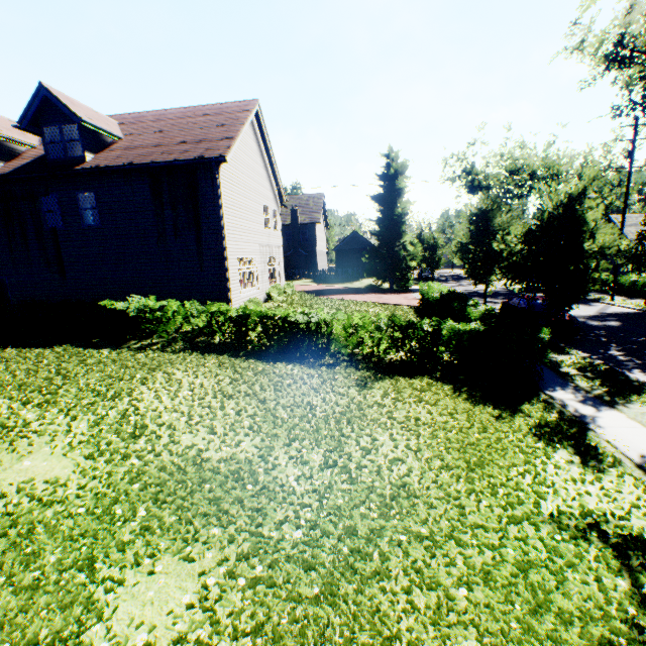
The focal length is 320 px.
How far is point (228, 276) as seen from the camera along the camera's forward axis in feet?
49.4

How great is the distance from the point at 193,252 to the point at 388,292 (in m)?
22.4

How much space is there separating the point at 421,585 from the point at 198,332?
10805 millimetres

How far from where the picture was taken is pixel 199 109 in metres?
18.1

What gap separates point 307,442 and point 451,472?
2573 millimetres

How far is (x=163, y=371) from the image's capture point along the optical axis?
892 centimetres

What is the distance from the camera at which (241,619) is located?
10.3 ft

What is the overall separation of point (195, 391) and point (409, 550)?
582cm

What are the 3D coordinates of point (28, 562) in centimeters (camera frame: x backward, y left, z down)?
(-343, 312, 254)

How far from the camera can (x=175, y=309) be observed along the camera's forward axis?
11.6m

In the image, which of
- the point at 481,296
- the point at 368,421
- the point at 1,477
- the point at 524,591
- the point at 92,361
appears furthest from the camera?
the point at 481,296

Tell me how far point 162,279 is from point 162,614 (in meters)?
14.7

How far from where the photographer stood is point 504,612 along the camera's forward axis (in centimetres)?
336

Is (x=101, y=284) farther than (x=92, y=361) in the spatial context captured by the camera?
Yes

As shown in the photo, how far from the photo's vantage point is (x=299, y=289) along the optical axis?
3130 centimetres

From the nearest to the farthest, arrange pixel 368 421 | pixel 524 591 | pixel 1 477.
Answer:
pixel 524 591 → pixel 1 477 → pixel 368 421

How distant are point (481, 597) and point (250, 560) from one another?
102 inches

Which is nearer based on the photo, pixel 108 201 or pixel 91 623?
pixel 91 623

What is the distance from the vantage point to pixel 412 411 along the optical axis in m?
7.70

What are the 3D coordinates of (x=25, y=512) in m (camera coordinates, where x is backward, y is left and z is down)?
(-4.05, 3.73, 2.37)

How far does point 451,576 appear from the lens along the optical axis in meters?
3.74

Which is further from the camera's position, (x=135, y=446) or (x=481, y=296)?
(x=481, y=296)

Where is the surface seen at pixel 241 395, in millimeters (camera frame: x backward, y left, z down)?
(-7758, 1952, 1733)
